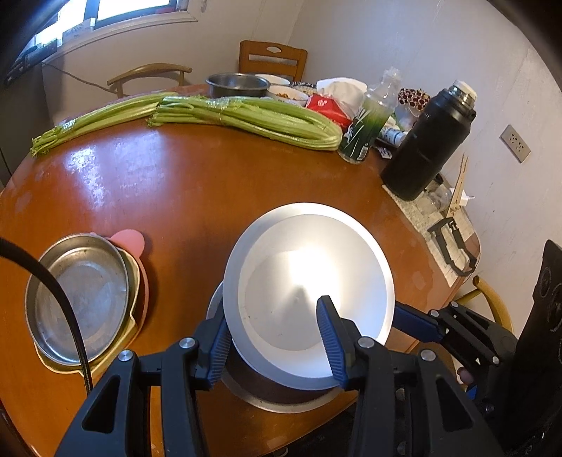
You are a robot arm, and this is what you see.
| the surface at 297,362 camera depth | 4.6 inches |
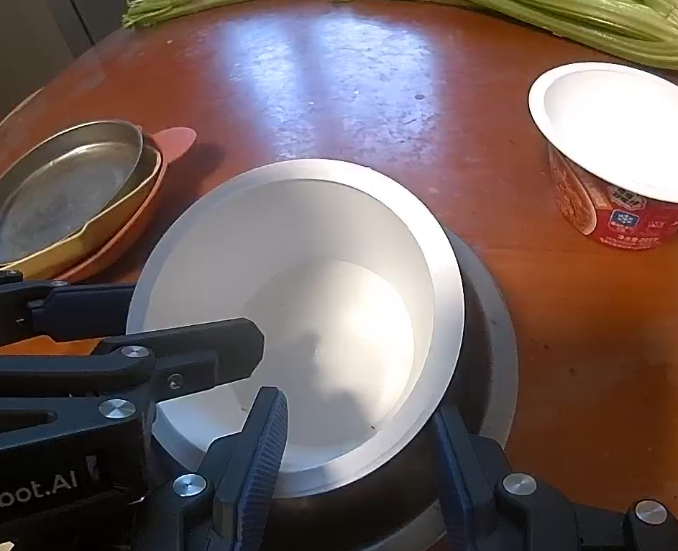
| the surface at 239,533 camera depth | 2.6 inches |
